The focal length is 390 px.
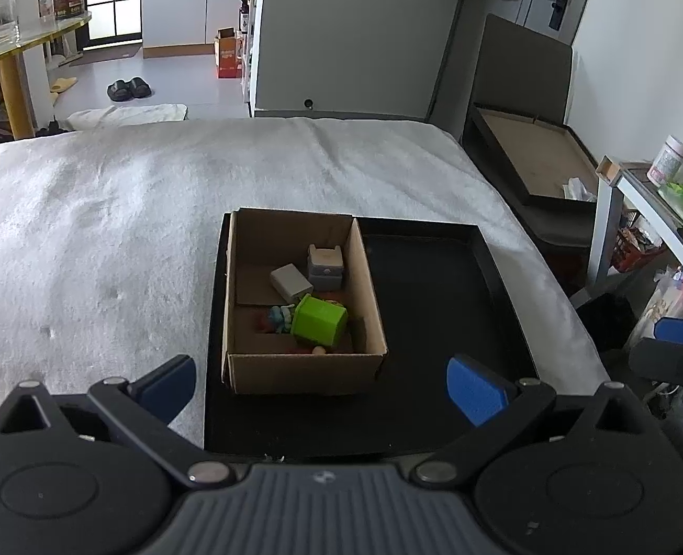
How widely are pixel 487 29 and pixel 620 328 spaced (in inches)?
31.13

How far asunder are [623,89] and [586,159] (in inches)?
9.31

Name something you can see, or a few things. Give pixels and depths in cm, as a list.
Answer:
- green block [318, 321]: 37.3 cm
- grey block [290, 281]: 43.9 cm
- black tray [433, 314]: 47.9 cm
- small colourful toy [279, 318]: 40.8 cm
- white bed [66, 241]: 45.3 cm
- box [302, 380]: 33.9 cm

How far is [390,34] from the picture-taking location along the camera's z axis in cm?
142.1

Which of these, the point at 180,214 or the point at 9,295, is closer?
the point at 9,295

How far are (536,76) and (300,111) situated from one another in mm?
1065

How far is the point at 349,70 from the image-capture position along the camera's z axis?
152.8 cm

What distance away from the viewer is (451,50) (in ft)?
4.919

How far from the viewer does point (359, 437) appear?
14.14 inches

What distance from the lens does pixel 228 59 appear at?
1832mm

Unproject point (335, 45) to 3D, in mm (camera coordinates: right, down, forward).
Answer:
(-13, -964, 1419)

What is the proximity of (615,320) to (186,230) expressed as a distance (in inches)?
36.64

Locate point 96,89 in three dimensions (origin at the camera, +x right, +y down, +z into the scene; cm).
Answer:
(-139.4, -107.0, 171.1)

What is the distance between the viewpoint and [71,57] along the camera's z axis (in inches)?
79.69

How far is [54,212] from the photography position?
0.489 metres

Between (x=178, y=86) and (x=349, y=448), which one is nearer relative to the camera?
(x=349, y=448)

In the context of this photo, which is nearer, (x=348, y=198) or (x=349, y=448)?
(x=349, y=448)

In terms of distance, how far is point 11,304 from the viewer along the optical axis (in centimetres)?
36.5
